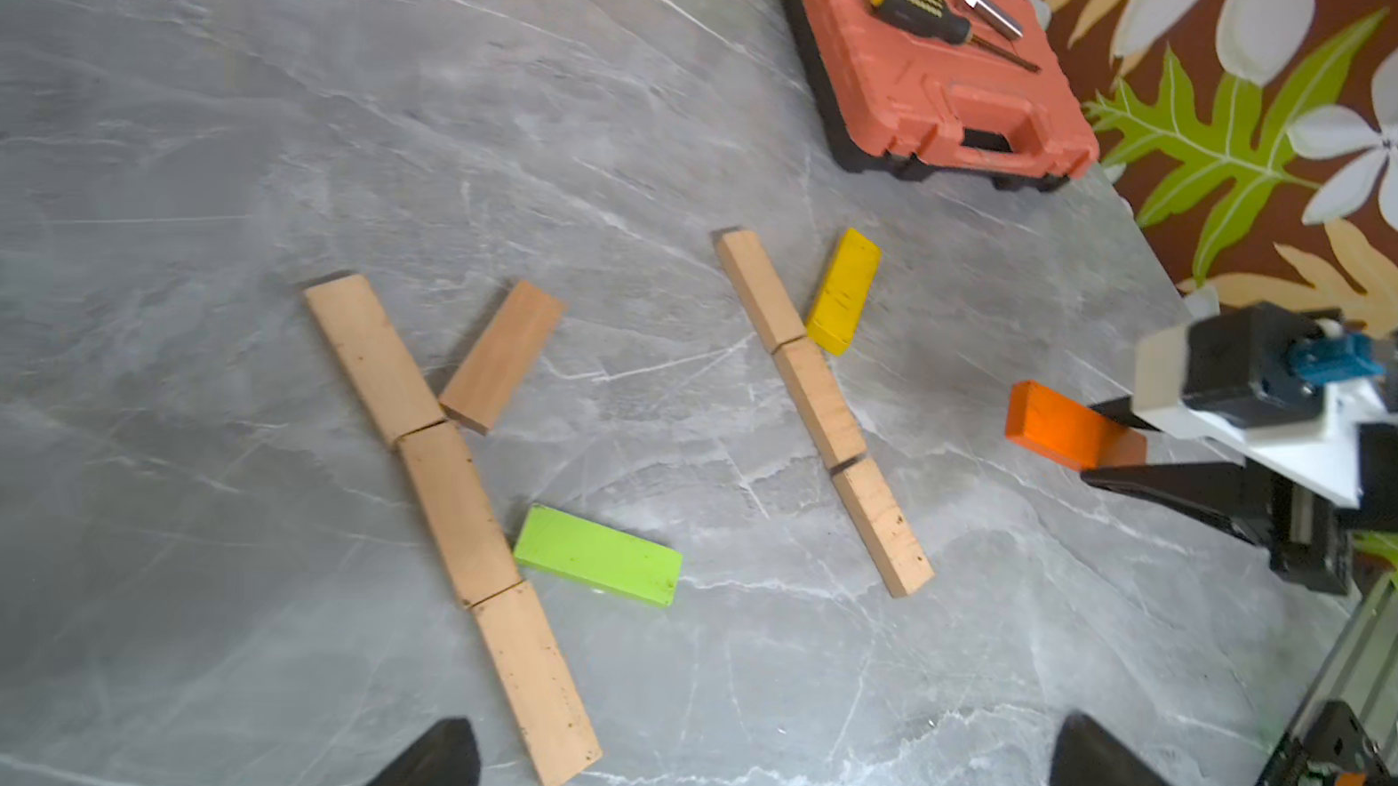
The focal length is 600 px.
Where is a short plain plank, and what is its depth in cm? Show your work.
Pixel: (502, 356)
Endpoints: (460, 423), (540, 290)
Span in pixels = sqrt((540 - 460)^2 + (423 - 290)^2) = 155 px
Actual span: about 7.6 cm
Distance from the camera = focal length * actual span / span in pixels = 600 * 7.6 / 155 = 29.4 cm
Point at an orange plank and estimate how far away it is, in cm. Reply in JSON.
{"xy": [1066, 437], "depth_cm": 30.5}
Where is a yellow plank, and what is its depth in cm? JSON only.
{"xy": [844, 289], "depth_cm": 40.6}
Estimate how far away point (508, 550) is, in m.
0.261
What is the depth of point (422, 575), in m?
0.256
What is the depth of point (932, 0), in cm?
45.5
